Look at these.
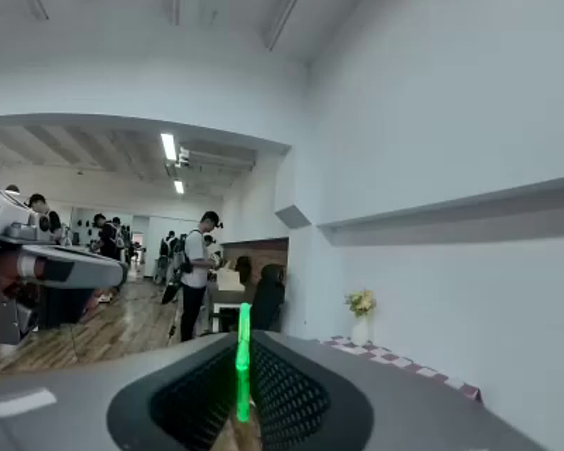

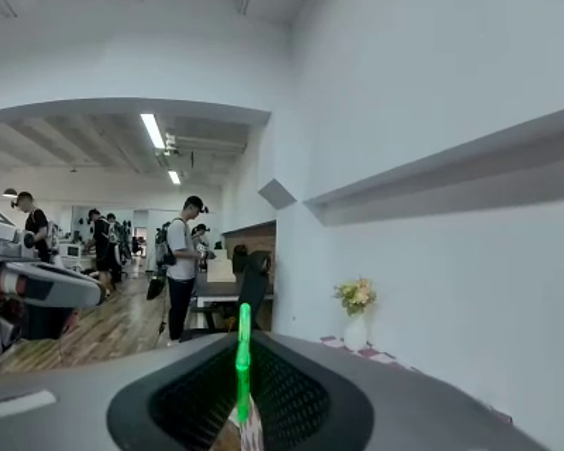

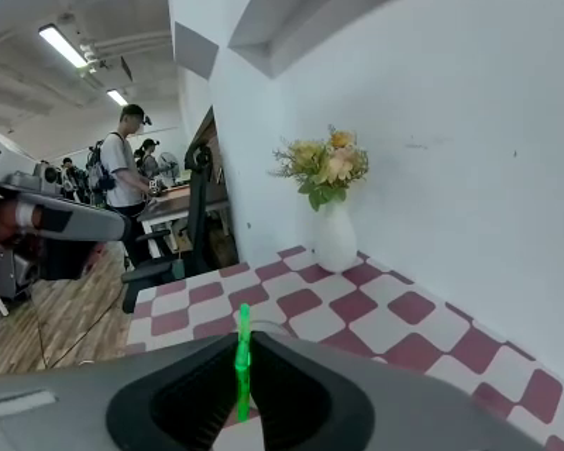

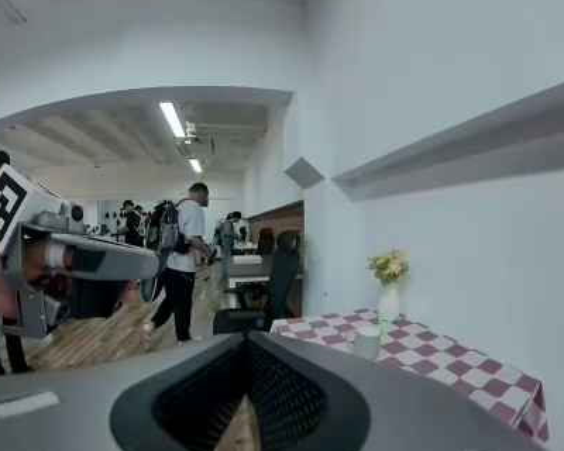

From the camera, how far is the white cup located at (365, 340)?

0.62 m.

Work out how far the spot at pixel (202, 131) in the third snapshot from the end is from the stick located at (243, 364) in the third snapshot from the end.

4.18 m.

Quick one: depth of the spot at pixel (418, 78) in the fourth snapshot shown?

0.63 m.

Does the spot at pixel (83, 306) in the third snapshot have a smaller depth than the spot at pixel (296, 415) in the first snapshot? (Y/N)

N.

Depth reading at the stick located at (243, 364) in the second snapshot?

0.09 m.

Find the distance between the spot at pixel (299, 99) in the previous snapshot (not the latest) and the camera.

0.66 m.

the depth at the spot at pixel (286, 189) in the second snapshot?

1.33 m.

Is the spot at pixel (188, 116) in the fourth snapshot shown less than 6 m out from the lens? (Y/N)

Y.

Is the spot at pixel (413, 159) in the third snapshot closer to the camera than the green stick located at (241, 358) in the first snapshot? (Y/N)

N.

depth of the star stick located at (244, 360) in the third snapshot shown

0.09 m.

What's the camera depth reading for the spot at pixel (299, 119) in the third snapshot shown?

0.69 m.

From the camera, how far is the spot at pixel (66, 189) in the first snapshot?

4.18 m.

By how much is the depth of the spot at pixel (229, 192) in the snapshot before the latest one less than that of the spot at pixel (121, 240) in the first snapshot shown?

2.41 m.

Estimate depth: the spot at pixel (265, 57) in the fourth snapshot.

1.36 m.

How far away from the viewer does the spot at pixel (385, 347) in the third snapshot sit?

0.31 m.

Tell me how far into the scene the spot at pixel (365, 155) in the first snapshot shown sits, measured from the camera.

1.19 m.

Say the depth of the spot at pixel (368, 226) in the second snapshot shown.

1.02 m.

